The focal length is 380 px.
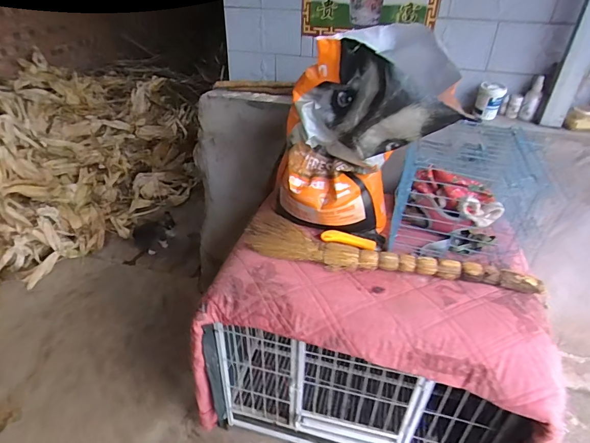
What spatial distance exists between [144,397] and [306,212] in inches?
40.34

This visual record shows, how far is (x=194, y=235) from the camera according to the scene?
2.041 metres

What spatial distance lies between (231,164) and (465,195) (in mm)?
825

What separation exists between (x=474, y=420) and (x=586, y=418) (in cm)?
99.0

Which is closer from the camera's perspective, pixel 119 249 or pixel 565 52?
pixel 565 52

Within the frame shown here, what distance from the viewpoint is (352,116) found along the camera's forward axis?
0.832 m

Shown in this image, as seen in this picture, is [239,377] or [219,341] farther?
[239,377]

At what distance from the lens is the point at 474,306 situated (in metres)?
0.832

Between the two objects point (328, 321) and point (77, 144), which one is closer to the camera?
point (328, 321)

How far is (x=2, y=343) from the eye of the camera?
1595 millimetres

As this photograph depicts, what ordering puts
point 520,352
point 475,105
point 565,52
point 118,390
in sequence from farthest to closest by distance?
point 118,390
point 475,105
point 565,52
point 520,352

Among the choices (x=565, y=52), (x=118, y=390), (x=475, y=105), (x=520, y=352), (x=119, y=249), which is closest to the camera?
(x=520, y=352)

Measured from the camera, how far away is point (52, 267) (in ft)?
6.205

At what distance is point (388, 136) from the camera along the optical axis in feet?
2.748

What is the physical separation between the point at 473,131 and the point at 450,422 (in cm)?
78.8

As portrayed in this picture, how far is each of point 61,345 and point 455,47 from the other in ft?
6.077

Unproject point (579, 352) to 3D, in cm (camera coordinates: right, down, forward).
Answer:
(107.2, 49.3, 142.5)

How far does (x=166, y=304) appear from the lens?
174.7cm

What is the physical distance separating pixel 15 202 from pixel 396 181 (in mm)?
1762

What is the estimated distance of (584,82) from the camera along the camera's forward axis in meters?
1.039

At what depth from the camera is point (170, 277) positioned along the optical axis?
6.091 feet

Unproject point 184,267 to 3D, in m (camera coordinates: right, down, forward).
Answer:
(-0.550, 0.230, 1.881)

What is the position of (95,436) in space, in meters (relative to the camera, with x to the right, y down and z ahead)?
(-0.700, 0.754, 1.325)
